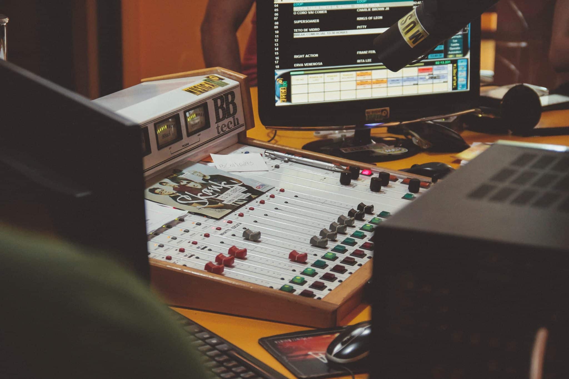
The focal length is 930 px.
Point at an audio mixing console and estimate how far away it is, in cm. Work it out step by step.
Position in the image: (273, 226)
Opposite edges: (116, 92), (362, 295)
Apparent size = sqrt((362 - 116)^2 + (295 - 92)^2) = 319 px
Physical size: about 46.5 cm
Distance from the camera = focal length * physical size / apparent size = 930 * 46.5 / 319 = 135.6 cm
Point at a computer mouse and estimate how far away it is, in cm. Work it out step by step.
Position in the image: (431, 170)
Opposite edges: (400, 170), (454, 170)
Apparent size = 454 - 400 = 54 px
Physical size: about 9.3 cm
Distance from the camera = focal length * physical size / apparent size = 930 * 9.3 / 54 = 160.2 cm
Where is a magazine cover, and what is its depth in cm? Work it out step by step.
Position in the image: (204, 190)
Opposite edges: (147, 188), (267, 190)
Apparent size = sqrt((267 - 147)^2 + (190 - 188)^2) = 120 px
Physical size: about 18.7 cm
Distance from the camera = focal length * physical size / apparent size = 930 * 18.7 / 120 = 144.9 cm
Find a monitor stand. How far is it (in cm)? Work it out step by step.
Position in the image: (364, 147)
Opposite edges: (302, 147), (419, 149)
Apparent size = sqrt((419 - 302)^2 + (149 - 147)^2) = 117 px
Physical size: about 22.4 cm
Distance from the camera = focal length * physical size / apparent size = 930 * 22.4 / 117 = 178.1 cm
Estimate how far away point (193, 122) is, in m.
1.541
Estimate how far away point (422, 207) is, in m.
0.853
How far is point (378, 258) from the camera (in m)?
0.839
